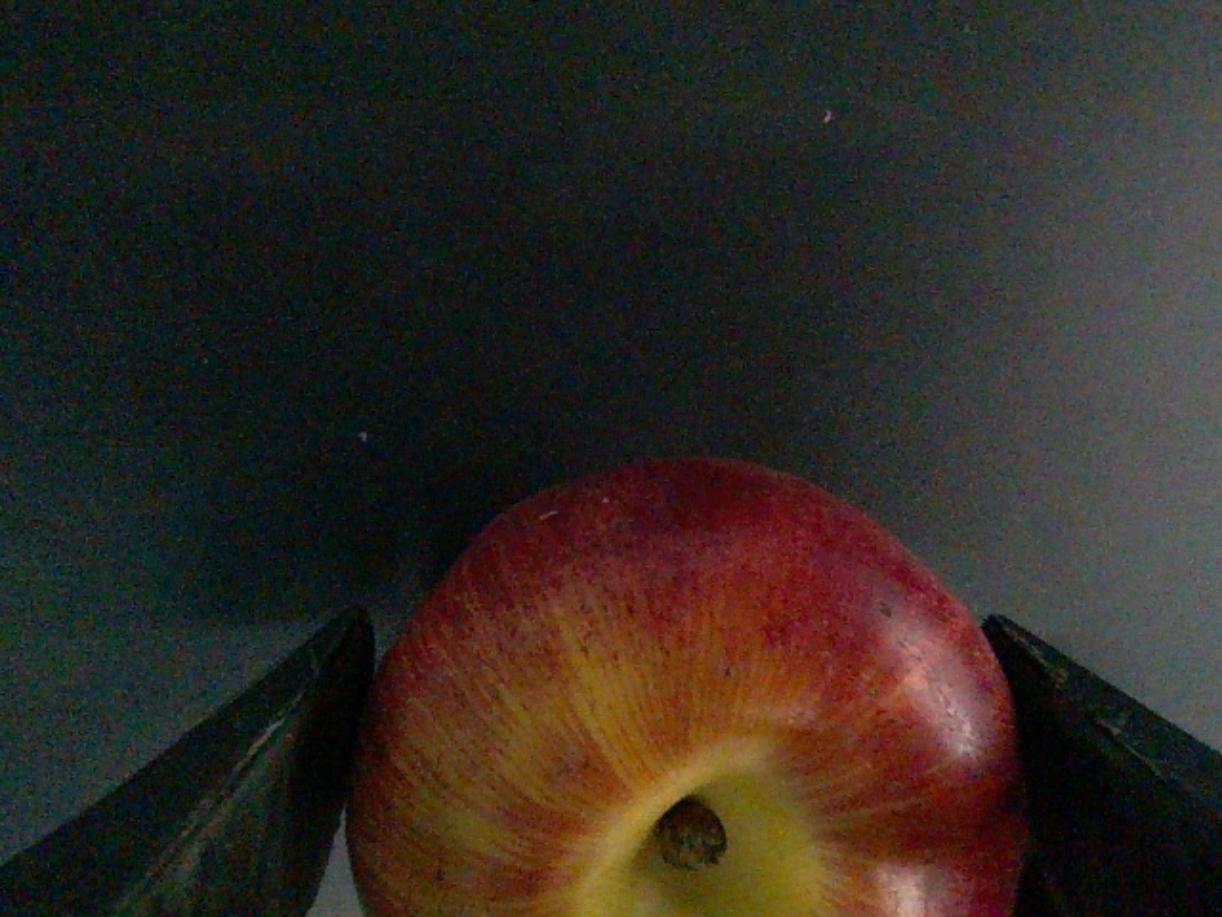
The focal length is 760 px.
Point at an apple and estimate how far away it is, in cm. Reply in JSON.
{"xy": [688, 650], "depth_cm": 7.2}
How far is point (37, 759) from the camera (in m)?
0.117
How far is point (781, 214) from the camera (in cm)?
12.2
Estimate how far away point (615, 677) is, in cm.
7.2
